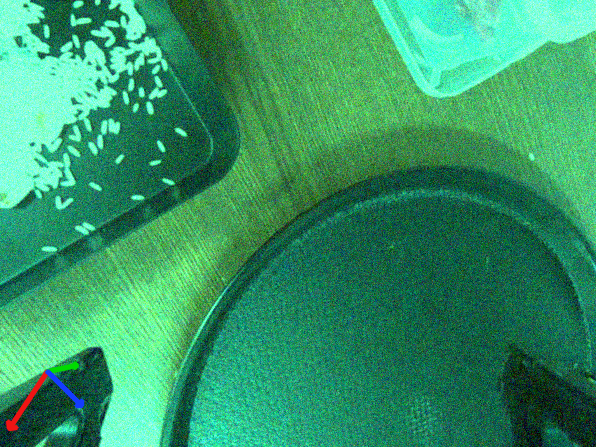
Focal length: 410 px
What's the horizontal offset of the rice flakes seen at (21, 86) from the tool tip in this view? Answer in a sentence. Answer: Compared with the fingertips, the rice flakes seen at (21, 86) sit off to the side by 0.142 metres left.
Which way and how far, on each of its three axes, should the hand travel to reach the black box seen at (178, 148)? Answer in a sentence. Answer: Getting the fingertips onto the black box seen at (178, 148) requires moving 0.073 metres left, 0.011 metres up and 0.152 metres forward.
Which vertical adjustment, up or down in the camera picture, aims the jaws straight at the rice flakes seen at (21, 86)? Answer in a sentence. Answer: In the wrist camera frame, the gripper points at the rice flakes seen at (21, 86) by going up.
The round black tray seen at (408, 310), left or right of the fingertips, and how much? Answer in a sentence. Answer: To be in line with the round black tray seen at (408, 310), the fingertips should slide 0.070 metres right.
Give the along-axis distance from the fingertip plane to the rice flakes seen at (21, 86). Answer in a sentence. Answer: Moving straight along its axis, the tool tip reaches the level of the rice flakes seen at (21, 86) after 0.137 metres.
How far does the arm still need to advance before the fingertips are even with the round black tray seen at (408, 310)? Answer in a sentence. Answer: The remaining forward travel before the fingers are even with the round black tray seen at (408, 310) is 0.157 metres.
